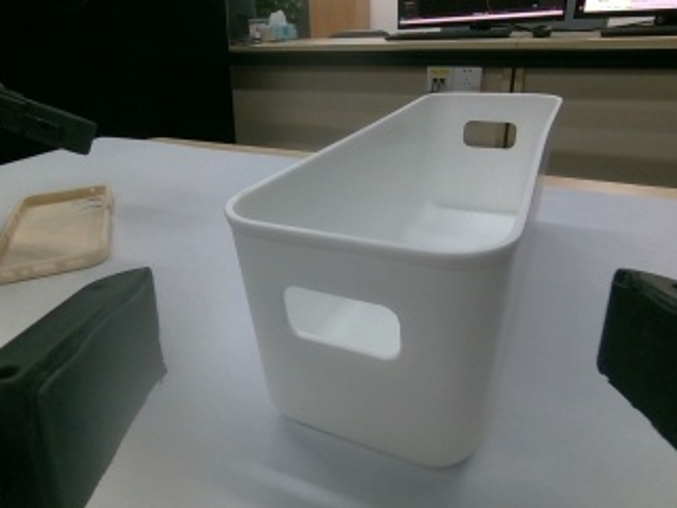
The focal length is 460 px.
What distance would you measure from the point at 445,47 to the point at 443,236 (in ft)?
3.167

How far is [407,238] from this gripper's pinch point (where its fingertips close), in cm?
23.7

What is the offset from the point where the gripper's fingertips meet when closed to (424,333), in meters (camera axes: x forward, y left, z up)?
(0.024, -0.017, -0.017)

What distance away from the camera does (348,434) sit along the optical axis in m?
0.179

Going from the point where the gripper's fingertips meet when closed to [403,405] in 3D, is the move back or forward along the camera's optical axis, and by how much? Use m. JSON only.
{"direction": "forward", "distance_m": 0.044}

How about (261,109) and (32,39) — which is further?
(261,109)

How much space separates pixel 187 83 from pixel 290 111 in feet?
1.333

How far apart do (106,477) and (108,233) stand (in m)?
0.248

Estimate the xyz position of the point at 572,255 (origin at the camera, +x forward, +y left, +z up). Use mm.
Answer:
(320, -163, -1)

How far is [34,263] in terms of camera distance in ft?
1.063

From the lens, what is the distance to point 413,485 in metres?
0.170

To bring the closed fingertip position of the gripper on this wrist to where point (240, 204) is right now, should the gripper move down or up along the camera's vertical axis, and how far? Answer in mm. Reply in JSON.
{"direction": "up", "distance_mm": 24}

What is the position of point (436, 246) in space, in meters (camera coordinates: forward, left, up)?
(0.335, -0.072, 0.005)

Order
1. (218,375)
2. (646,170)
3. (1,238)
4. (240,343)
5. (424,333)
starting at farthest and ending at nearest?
1. (646,170)
2. (1,238)
3. (240,343)
4. (218,375)
5. (424,333)

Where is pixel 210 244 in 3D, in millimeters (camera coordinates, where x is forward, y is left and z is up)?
(359, 100, 7)

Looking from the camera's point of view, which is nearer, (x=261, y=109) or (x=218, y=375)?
(x=218, y=375)

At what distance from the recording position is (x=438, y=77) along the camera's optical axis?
1451 mm

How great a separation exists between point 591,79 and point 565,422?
4.607ft

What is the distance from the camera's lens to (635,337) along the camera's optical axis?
3.25 inches

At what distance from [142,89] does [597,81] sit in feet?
4.720

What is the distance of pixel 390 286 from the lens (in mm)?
133

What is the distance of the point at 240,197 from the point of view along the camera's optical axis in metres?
0.162

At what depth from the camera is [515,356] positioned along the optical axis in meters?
0.234

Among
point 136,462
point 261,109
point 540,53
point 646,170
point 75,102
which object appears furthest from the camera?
point 261,109

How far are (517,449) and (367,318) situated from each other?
0.105 meters

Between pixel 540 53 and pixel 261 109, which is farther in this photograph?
pixel 261 109

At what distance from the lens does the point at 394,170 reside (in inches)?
12.02
